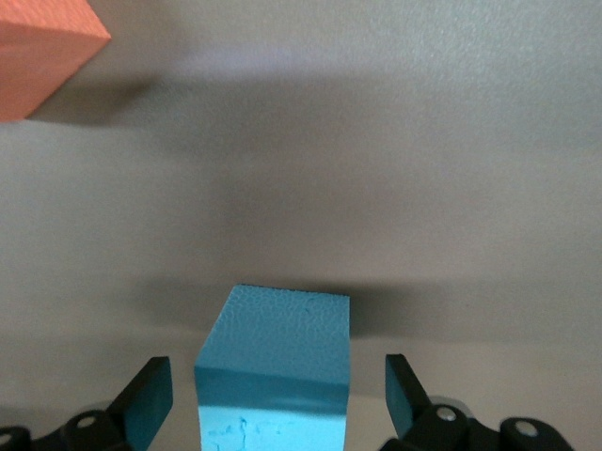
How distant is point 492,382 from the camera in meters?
0.191

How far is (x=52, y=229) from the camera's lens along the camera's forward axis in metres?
0.188

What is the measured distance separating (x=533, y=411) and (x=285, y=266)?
15.6cm

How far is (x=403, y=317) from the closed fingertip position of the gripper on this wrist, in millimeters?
66

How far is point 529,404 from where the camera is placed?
7.61 inches

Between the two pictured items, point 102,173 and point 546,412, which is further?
point 546,412

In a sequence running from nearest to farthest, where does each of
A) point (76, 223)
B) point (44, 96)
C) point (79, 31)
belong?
point (79, 31) → point (44, 96) → point (76, 223)

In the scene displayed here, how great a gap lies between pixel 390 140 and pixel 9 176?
0.184 meters

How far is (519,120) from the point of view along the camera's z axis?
0.141 metres

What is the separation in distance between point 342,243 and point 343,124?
0.055 m

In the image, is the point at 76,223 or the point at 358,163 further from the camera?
the point at 76,223

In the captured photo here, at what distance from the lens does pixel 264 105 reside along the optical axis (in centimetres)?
15.1

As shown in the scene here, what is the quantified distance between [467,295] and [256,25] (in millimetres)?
151

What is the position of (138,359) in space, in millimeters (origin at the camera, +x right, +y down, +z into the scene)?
(-98, 79, 216)

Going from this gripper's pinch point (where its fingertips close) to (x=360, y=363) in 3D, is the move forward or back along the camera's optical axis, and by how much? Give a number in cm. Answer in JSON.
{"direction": "forward", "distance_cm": 3.3}

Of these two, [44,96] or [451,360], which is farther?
[451,360]

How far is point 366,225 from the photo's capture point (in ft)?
0.546

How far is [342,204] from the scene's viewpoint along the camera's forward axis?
0.538 ft

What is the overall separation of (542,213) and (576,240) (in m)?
0.020

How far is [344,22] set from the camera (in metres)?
0.136

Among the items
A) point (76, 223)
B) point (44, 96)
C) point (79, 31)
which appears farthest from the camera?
point (76, 223)

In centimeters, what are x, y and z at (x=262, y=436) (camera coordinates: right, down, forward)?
(-1.6, 8.3, 14.3)

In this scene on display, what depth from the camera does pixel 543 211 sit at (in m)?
0.154

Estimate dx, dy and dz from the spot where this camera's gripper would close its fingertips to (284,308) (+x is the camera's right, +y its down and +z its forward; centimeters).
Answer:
(0.2, -2.1, 0.9)

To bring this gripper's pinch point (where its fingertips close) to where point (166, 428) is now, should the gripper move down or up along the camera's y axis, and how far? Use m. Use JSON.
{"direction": "down", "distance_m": 0.073}

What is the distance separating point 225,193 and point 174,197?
1.00 inches

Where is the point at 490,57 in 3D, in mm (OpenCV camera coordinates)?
(70, -63, 135)
